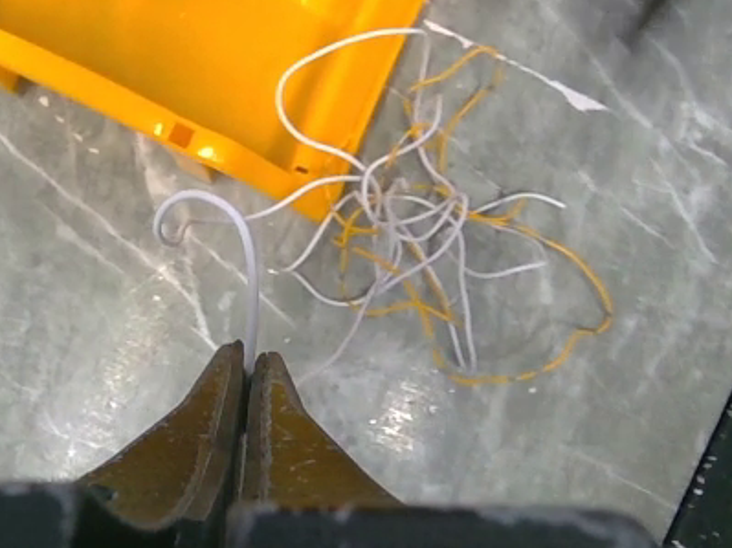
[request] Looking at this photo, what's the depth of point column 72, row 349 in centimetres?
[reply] That's 28.9 cm.
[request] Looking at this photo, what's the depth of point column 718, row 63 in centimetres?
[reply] That's 33.3 cm.
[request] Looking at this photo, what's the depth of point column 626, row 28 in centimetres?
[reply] That's 32.7 cm.
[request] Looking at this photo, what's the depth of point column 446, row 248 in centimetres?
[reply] That's 31.4 cm.
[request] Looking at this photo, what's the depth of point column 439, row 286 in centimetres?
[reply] That's 31.3 cm.
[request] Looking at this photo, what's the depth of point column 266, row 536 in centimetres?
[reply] That's 3.2 cm.
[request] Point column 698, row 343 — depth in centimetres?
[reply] Approximately 33.0 cm.
